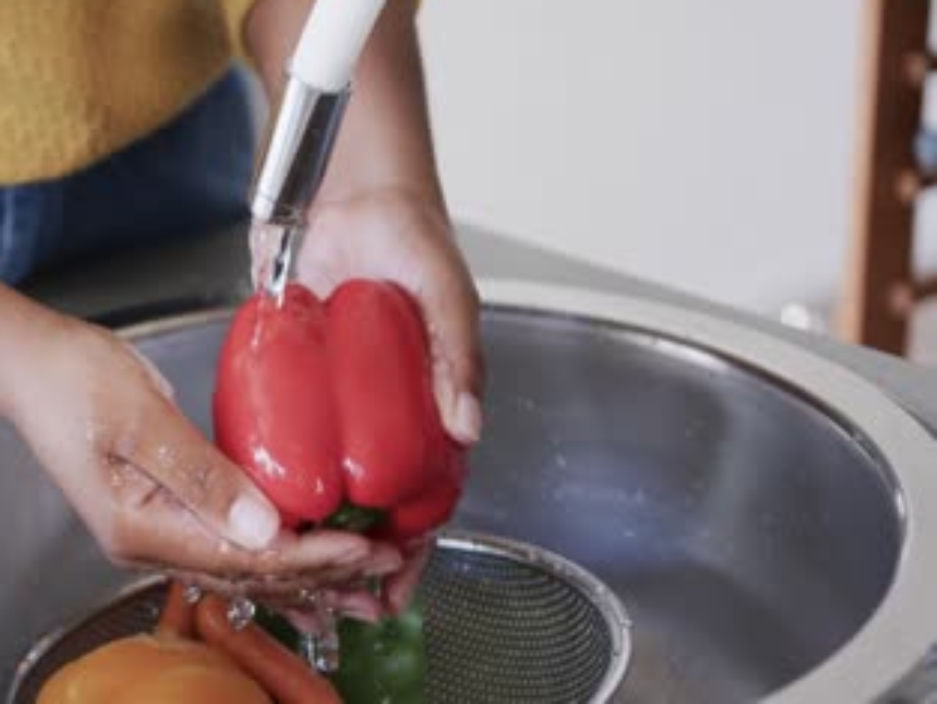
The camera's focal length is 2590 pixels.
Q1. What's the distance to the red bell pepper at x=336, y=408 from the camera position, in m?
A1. 0.887m from the camera.

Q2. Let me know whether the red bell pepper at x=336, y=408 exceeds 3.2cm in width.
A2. yes

